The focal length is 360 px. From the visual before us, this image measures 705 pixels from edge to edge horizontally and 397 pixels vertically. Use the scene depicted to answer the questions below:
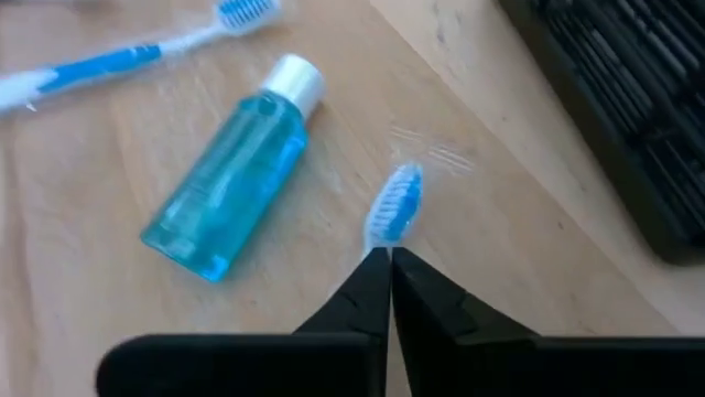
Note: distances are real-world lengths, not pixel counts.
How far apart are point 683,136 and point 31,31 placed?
0.31 meters

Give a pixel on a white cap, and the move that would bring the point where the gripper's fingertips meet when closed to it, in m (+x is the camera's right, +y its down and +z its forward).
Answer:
[294, 82], offset (-0.034, -0.064, 0.029)

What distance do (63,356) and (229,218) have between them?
0.248 feet

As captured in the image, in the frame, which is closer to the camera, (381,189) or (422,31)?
(381,189)

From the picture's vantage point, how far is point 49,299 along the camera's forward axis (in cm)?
13.1

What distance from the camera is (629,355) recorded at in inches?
1.34

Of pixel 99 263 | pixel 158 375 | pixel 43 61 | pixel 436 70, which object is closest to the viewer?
pixel 158 375

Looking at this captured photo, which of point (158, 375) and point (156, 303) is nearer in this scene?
point (158, 375)

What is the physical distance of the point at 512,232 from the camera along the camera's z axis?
0.12 m

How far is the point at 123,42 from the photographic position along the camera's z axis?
19.0 centimetres

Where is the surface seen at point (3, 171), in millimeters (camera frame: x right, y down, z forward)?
(-159, -13, 160)

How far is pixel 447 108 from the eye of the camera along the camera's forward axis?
0.15 metres

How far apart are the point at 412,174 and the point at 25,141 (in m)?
0.18

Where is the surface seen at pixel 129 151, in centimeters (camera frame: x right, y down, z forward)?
(-10.0, -2.2, 15.7)

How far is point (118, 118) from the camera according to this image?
16.7 cm

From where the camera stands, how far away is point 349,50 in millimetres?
170

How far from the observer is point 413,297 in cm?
7.7

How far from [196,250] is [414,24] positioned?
142 millimetres
